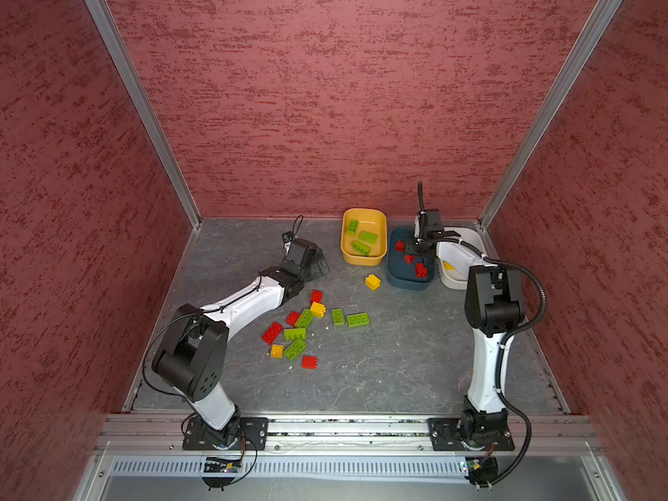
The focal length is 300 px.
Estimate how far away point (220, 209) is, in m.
1.25
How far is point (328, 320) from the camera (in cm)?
95.6
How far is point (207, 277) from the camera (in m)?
1.06
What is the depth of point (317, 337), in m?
0.92
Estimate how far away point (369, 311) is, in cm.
98.3
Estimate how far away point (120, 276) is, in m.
0.82
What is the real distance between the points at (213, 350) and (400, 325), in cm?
64.5
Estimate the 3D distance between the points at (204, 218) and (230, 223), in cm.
12.1
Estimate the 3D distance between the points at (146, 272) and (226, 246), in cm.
28.8
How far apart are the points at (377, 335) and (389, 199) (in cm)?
54.0
